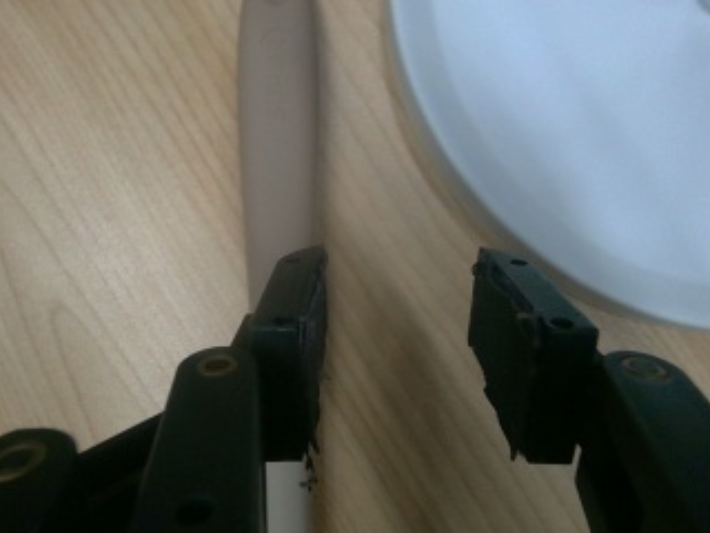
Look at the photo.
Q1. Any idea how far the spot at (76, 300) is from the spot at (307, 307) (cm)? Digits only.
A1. 9.4

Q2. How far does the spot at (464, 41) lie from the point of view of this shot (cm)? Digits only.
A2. 14.4

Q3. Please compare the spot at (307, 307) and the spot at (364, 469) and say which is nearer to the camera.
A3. spot at (307, 307)

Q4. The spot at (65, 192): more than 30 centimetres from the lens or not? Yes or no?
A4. no

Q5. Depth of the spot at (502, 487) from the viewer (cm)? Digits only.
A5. 14.1

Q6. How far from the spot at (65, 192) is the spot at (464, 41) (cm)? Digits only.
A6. 12.7

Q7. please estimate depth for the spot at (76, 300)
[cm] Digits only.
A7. 13.9

